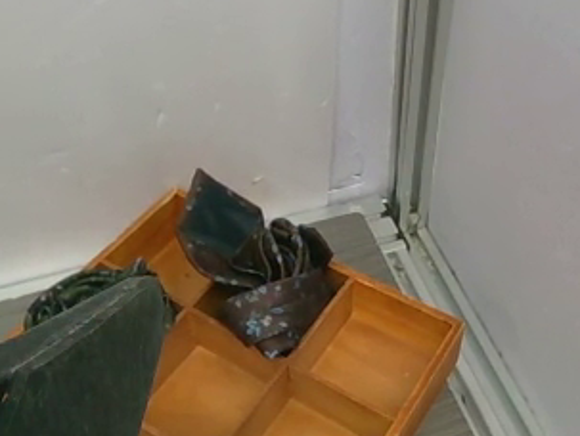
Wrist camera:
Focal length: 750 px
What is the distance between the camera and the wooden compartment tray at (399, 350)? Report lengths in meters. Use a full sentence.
From the viewpoint of this photo, the wooden compartment tray at (399, 350) is 0.545 meters away.
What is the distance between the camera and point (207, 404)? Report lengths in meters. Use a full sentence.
From the viewpoint of this photo, point (207, 404) is 0.531 meters away.
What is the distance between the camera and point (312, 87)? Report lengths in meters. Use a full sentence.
From the viewpoint of this photo, point (312, 87) is 0.589 meters away.
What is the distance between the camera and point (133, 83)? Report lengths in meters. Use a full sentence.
From the viewpoint of this photo, point (133, 83) is 0.544 meters away.
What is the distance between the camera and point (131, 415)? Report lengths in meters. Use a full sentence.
From the viewpoint of this photo, point (131, 415) is 0.139 meters away.
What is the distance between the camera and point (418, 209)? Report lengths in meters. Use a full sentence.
From the viewpoint of this photo, point (418, 209) is 0.676 meters away.
